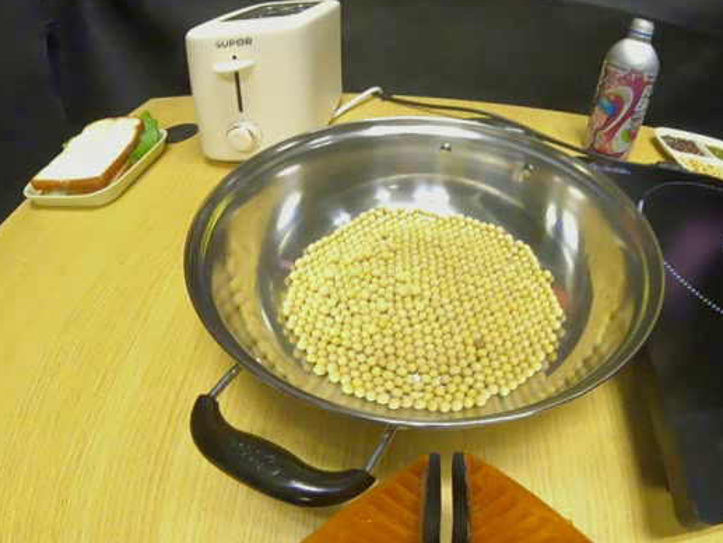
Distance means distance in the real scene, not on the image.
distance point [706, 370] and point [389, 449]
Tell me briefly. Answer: The distance from point [706, 370] to point [389, 449] is 0.168 m.
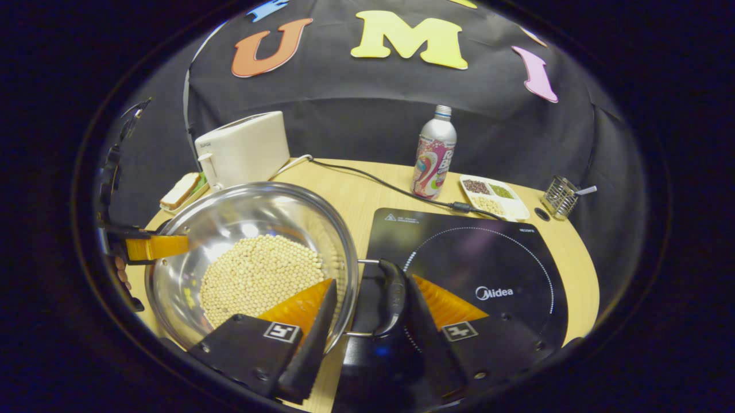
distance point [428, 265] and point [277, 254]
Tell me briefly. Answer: The distance from point [428, 265] to point [277, 254] is 0.176 m.
